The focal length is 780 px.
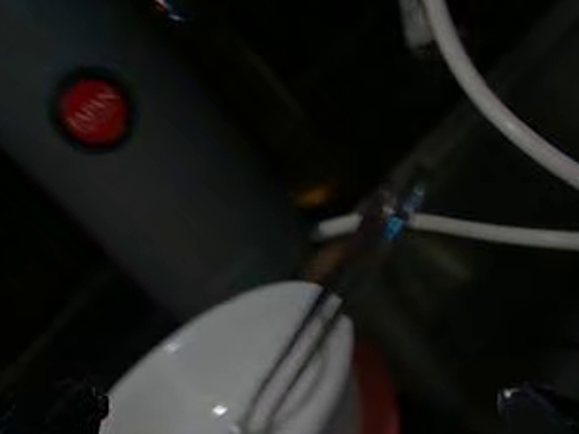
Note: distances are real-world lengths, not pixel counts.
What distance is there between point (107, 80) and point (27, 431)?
0.376 meters

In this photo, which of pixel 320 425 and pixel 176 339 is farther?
pixel 176 339

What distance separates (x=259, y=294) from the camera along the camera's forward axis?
40.0 cm

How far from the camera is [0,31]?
415 mm

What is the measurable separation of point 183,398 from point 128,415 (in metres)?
0.029

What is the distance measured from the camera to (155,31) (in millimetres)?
472

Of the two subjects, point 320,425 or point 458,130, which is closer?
point 320,425

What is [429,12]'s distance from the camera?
51.6 cm

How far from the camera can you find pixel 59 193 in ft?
1.500

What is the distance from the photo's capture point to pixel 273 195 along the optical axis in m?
0.505

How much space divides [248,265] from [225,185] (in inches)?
2.11

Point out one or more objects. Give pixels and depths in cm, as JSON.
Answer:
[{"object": "fork", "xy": [265, 415], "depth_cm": 34.5}]

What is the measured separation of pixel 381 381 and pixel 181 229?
20.6 centimetres

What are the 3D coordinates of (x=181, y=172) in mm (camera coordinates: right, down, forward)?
(-65, -27, 464)

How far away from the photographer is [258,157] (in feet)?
1.660

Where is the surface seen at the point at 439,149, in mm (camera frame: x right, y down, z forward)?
(103, -47, 552)

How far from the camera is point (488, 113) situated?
0.441m

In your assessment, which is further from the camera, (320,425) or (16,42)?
(16,42)
